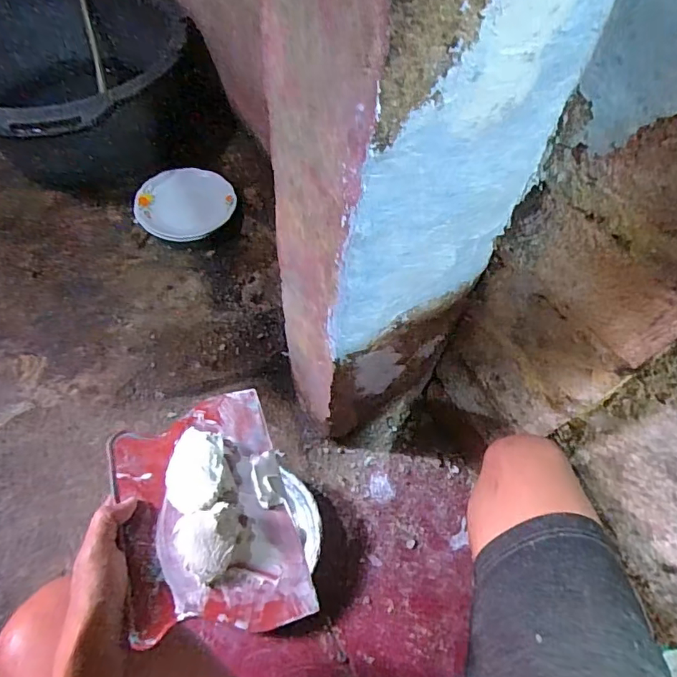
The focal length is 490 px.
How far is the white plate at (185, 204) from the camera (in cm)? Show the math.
Opposite edges: (133, 206), (236, 206)
Actual size ≈ 22.3 cm
Size in pixels = 236 - 133 = 103 px
Distance from the camera = focal length · actual size / size in pixels = 490 · 22.3 / 103 = 106.1 cm
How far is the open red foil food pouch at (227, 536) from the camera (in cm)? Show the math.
Opposite edges: (251, 388), (251, 633)
Actual size ≈ 21.4 cm
Size in pixels = 633 - 388 = 245 px
Distance from the camera = focal length · actual size / size in pixels = 490 · 21.4 / 245 = 42.8 cm
